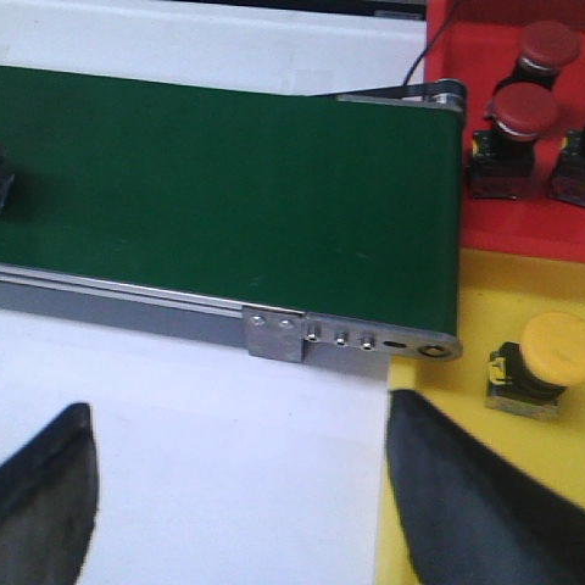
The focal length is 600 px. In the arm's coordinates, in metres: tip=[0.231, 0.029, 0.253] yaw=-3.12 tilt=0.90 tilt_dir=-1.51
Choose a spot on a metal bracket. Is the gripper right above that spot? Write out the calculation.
Metal bracket: pixel (272, 329)
Where the gripper would land: (276, 567)
Gap right in the picture: about 0.004 m
Gap up in the picture: about 0.113 m
Picture right, in the arm's axes = (cos(yaw), sin(yaw)) = (cos(-3.12), sin(-3.12)) = (-1.000, -0.022)
Picture up, in the arm's axes = (-sin(yaw), cos(yaw)) = (0.022, -1.000)
Move = gap right * picture right + gap up * picture up = 0.004 * (-1.000, -0.022) + 0.113 * (0.022, -1.000) = (-0.002, -0.113) m
New position = tip + move = (0.231, 0.029) + (-0.002, -0.113) = (0.229, -0.084) m
Distance to move = sqrt((-0.002)^2 + (-0.113)^2) = 0.113 m
Lined up (within 0.02 m)? 0.113 >= 0.02, so no
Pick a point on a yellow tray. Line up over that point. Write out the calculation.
Yellow tray: pixel (575, 453)
Where the gripper would land: (276, 567)
Gap right in the picture: about 0.167 m
Gap up in the picture: about 0.053 m
Picture right, in the arm's axes = (cos(yaw), sin(yaw)) = (cos(-3.12), sin(-3.12)) = (-1.000, -0.022)
Picture up, in the arm's axes = (-sin(yaw), cos(yaw)) = (0.022, -1.000)
Move = gap right * picture right + gap up * picture up = 0.167 * (-1.000, -0.022) + 0.053 * (0.022, -1.000) = (-0.166, -0.057) m
New position = tip + move = (0.231, 0.029) + (-0.166, -0.057) = (0.065, -0.028) m
Distance to move = sqrt((-0.166)^2 + (-0.057)^2) = 0.176 m
Lined up before moving (within 0.02 m)? 0.176 >= 0.02, so no
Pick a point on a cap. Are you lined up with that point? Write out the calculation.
Cap: pixel (562, 352)
Where the gripper would land: (276, 567)
Gap right in the picture: about 0.141 m
Gap up in the picture: about 0.081 m
Picture right, in the arm's axes = (cos(yaw), sin(yaw)) = (cos(-3.12), sin(-3.12)) = (-1.000, -0.022)
Picture up, in the arm's axes = (-sin(yaw), cos(yaw)) = (0.022, -1.000)
Move = gap right * picture right + gap up * picture up = 0.141 * (-1.000, -0.022) + 0.081 * (0.022, -1.000) = (-0.139, -0.084) m
New position = tip + move = (0.231, 0.029) + (-0.139, -0.084) = (0.092, -0.055) m
Distance to move = sqrt((-0.139)^2 + (-0.084)^2) = 0.162 m
Lined up (within 0.02 m)? 0.162 >= 0.02, so no
